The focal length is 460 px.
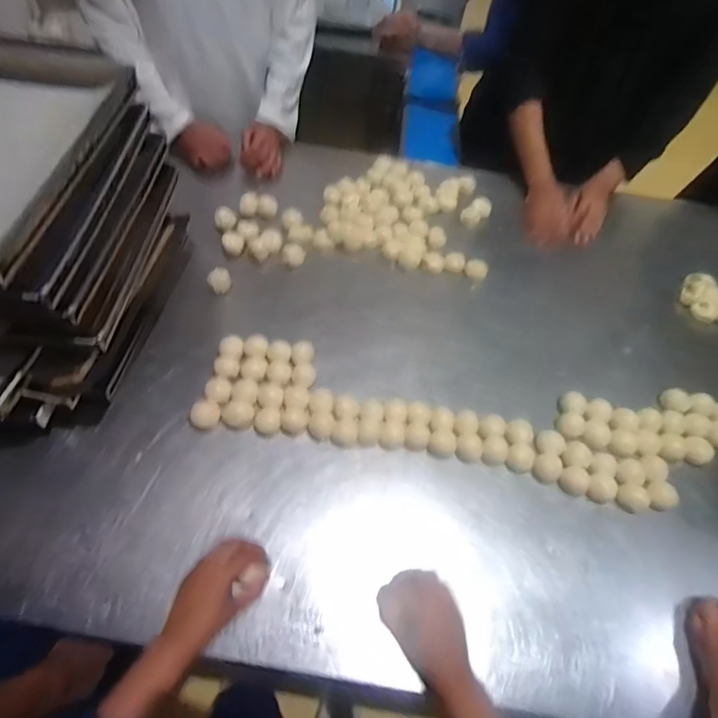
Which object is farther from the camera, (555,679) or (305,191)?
(305,191)

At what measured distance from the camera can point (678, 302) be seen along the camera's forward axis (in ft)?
3.009

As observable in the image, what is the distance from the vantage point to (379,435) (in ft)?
2.327

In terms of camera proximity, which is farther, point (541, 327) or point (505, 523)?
point (541, 327)

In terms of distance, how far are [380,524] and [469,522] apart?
0.134 m

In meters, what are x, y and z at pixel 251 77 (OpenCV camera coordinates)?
(-0.248, -0.650, 1.057)

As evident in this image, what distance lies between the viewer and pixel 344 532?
2.091ft

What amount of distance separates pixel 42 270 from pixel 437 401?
604mm

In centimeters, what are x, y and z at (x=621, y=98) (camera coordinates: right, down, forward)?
(57.5, -57.2, 100.2)

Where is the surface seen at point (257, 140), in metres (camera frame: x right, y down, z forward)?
(-0.221, -0.478, 1.002)

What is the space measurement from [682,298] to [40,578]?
3.833 ft

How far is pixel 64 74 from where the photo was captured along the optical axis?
95.6cm

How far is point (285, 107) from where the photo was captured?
3.552ft

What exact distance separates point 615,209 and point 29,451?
4.384 ft

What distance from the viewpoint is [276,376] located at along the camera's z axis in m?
0.747

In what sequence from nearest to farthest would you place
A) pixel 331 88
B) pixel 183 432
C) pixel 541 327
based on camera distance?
pixel 183 432 → pixel 541 327 → pixel 331 88

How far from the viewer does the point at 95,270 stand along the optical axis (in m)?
0.588

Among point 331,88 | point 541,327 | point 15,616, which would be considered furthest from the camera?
point 331,88

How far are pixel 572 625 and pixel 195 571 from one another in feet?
1.594

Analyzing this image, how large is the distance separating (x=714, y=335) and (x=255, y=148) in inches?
39.70

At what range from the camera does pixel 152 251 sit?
73.8cm

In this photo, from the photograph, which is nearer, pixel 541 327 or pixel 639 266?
pixel 541 327

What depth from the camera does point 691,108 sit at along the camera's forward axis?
3.126 feet
